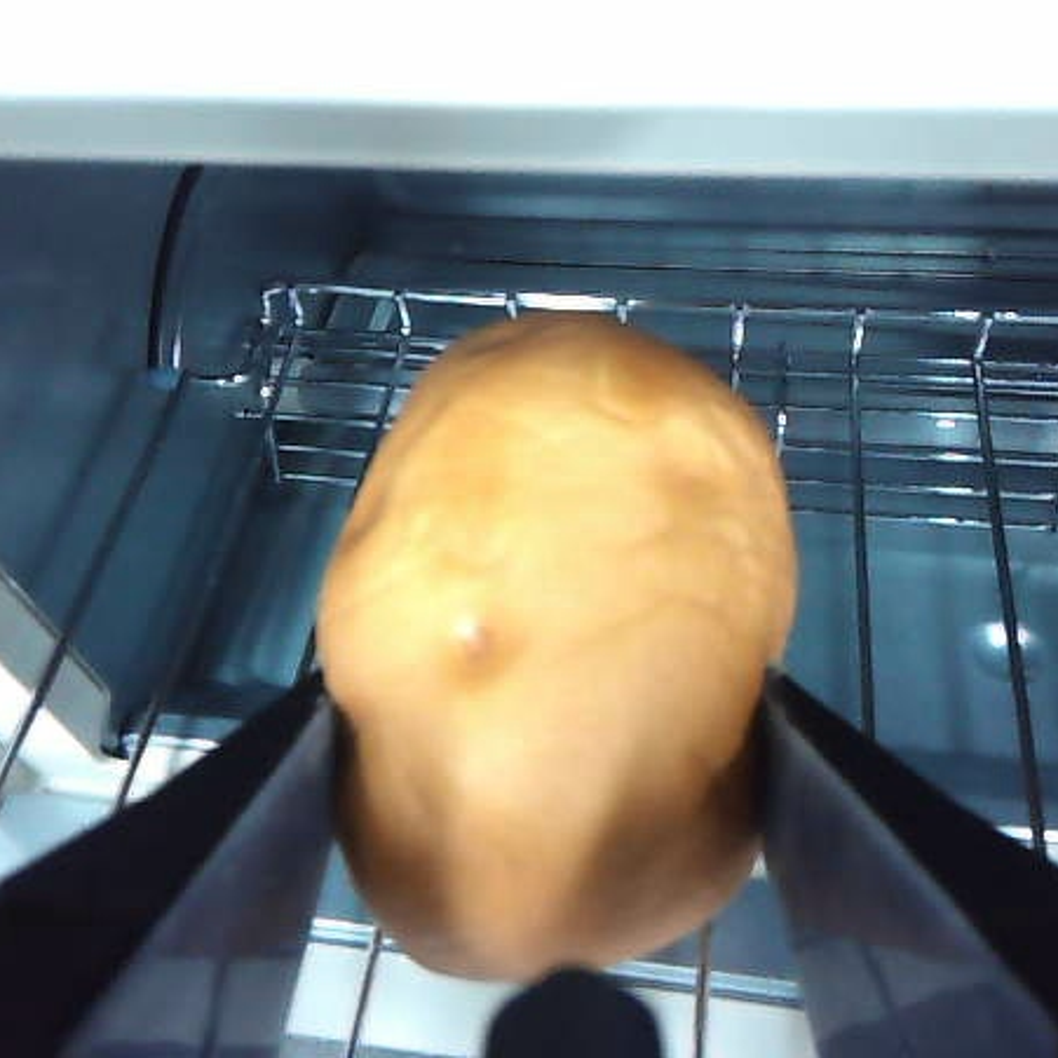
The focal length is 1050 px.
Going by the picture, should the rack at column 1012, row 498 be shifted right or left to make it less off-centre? Left.
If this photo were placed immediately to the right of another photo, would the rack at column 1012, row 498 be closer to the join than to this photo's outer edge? No.
